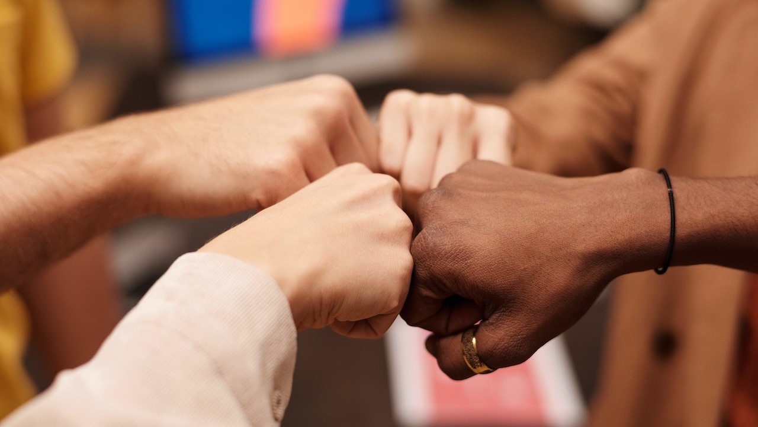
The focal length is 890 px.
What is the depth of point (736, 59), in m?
0.584
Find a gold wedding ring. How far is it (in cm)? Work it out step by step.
Pixel: (473, 353)
Endpoints: (465, 330), (479, 373)
Apparent size = √((479 - 465)² + (373 - 330)²) = 45 px
Real size ≈ 2.3 cm
Depth = focal length × real size / apparent size = 890 × 2.3 / 45 = 45.5 cm
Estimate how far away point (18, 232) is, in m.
0.477
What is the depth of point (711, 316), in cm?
57.1
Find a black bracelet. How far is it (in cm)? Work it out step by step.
Pixel: (673, 224)
Endpoints: (665, 272), (668, 172)
Apparent size = √((668 - 665)² + (272 - 172)²) = 100 px
Real size ≈ 4.8 cm
Depth = focal length × real size / apparent size = 890 × 4.8 / 100 = 42.7 cm
